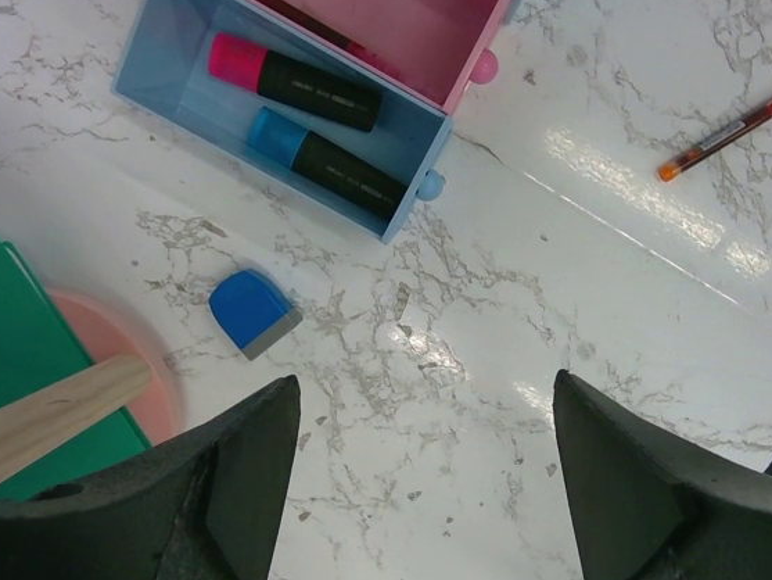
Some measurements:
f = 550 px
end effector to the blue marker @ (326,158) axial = 0.211 m
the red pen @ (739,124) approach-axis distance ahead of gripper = 0.234 m
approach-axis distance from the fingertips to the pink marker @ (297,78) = 0.239 m
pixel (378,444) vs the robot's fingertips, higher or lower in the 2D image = lower
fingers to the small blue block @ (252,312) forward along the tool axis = 0.149 m
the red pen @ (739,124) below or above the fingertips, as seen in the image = above
